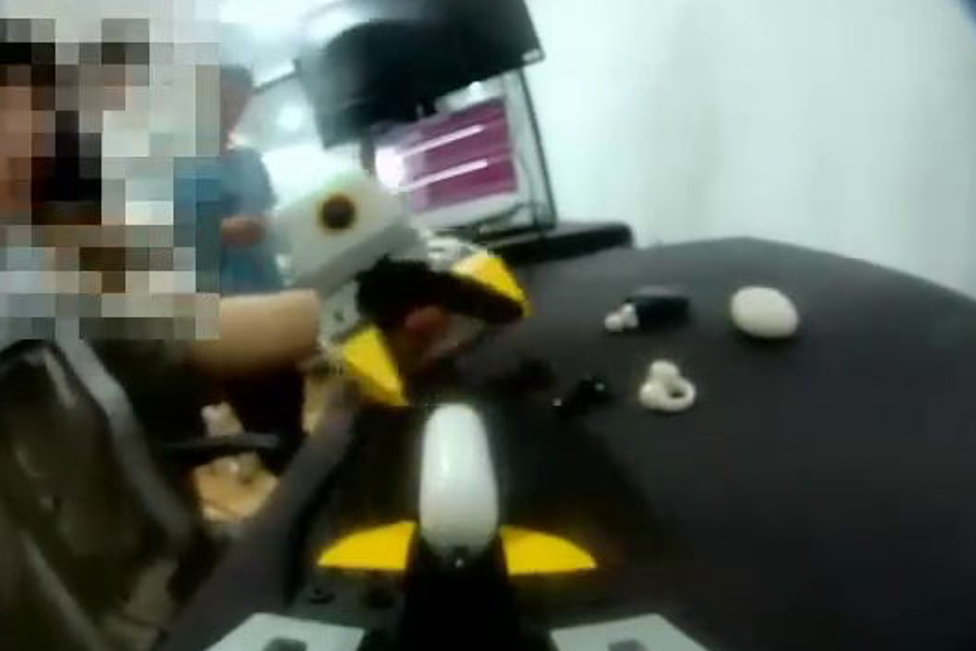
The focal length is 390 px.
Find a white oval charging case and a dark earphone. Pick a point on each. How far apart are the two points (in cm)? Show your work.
White oval charging case: at (458, 473), depth ~ 10.2 cm
Dark earphone: at (587, 393), depth ~ 20.0 cm
Difference across the image ~ 7.0 cm
Depth difference = 20.0 - 10.2 = 9.8 cm
Total distance = sqrt(difference across the image**2 + depth difference**2) = sqrt(7.0**2 + 9.8**2) = 12.0 cm
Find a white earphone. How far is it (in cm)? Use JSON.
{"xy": [666, 388], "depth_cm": 17.8}
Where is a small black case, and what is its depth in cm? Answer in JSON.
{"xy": [657, 301], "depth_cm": 28.8}
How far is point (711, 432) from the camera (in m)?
0.146
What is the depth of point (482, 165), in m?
0.726
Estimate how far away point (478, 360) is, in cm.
29.9
